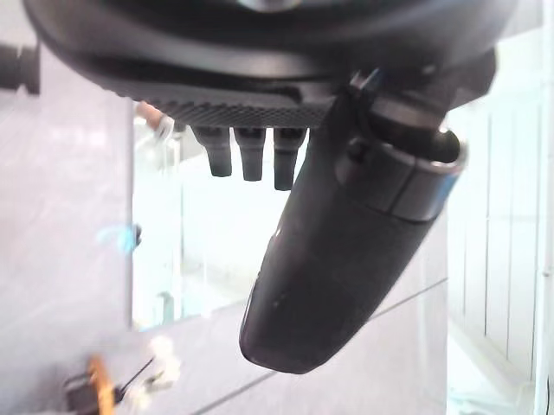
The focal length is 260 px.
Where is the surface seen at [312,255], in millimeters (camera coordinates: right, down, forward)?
(10, 11, 71)

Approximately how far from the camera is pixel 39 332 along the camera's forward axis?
38.0 cm

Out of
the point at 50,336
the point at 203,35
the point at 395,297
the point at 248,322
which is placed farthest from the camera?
the point at 395,297

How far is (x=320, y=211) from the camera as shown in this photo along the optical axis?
0.064 m

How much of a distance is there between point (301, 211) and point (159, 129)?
50.5cm

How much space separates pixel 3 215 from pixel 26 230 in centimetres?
3.2

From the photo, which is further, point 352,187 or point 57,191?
point 57,191

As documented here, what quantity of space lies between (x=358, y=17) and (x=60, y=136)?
0.509 metres

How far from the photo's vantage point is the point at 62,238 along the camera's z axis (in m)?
0.402

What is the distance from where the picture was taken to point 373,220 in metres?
0.061

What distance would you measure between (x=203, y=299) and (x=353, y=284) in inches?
20.36

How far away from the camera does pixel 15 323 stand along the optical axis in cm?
36.3

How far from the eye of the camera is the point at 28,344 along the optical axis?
371 mm

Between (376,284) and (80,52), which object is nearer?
(80,52)

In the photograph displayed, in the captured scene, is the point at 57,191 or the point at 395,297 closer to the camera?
the point at 57,191

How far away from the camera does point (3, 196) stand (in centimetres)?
35.9

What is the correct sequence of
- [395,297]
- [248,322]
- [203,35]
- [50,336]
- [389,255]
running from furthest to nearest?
[395,297] → [50,336] → [248,322] → [389,255] → [203,35]

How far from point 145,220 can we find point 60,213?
120mm

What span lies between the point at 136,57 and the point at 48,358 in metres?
0.521

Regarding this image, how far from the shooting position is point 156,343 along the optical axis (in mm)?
476

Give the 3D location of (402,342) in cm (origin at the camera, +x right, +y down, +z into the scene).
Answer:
(48.2, 48.7, 100.4)

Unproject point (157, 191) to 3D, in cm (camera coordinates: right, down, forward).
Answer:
(-22.3, -4.7, 48.6)

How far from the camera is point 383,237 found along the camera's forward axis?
6.3 centimetres
